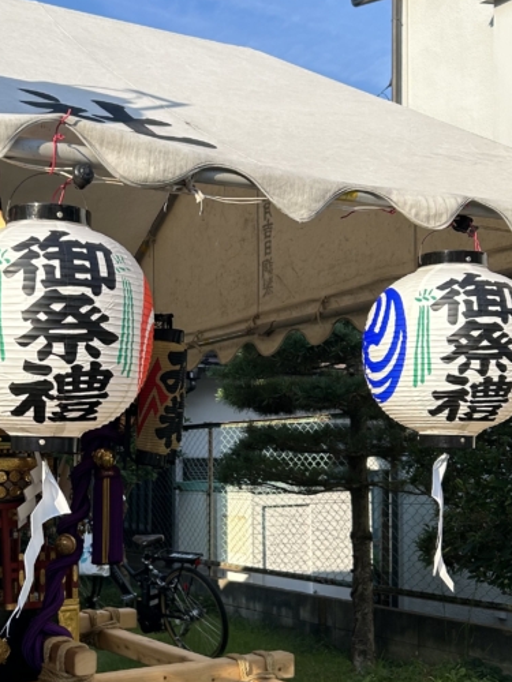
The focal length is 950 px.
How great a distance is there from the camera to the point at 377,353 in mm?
3615

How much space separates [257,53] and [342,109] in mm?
1347

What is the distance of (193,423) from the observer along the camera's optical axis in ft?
36.9

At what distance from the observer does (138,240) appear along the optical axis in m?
6.33

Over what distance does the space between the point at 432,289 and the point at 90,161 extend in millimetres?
1289

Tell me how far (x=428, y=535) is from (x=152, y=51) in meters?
3.74

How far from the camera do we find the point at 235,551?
10960 millimetres

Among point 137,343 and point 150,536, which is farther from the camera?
point 150,536

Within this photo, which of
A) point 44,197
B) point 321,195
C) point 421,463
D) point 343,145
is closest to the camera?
point 321,195

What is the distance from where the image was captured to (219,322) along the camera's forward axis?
6014 mm

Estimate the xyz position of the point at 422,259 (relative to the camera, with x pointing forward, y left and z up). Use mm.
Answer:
(3650, -616, 297)

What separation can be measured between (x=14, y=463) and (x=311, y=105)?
223cm

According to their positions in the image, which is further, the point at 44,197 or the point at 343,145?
the point at 44,197

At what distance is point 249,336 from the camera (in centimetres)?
587

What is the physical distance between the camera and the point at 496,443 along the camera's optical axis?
5613mm

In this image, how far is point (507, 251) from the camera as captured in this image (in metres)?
4.54

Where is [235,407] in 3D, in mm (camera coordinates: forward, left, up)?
(8198, 180, -575)

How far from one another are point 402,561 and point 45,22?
18.1 ft

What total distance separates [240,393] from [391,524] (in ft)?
6.08

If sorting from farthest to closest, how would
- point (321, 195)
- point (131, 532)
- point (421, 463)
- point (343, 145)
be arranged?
point (131, 532), point (421, 463), point (343, 145), point (321, 195)

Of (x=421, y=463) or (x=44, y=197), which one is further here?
(x=421, y=463)

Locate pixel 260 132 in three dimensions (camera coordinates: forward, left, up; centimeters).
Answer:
(379, -1, 80)

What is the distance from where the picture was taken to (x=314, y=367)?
7.80 m
